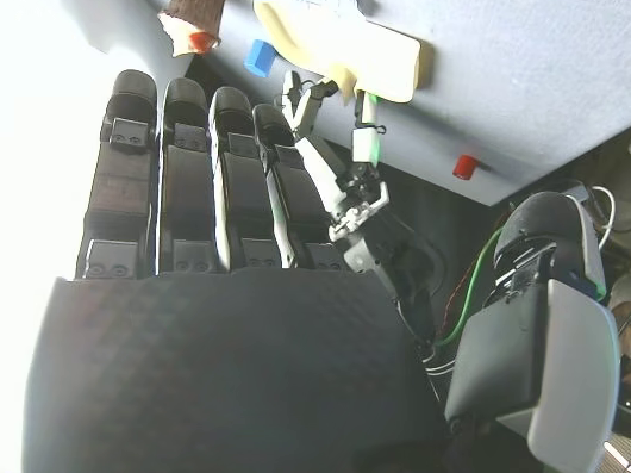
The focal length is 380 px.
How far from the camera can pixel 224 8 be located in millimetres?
469

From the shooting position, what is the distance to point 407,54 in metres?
0.368

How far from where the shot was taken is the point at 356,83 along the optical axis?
46.1 cm

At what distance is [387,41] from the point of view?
36.5 cm

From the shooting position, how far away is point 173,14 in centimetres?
39.9
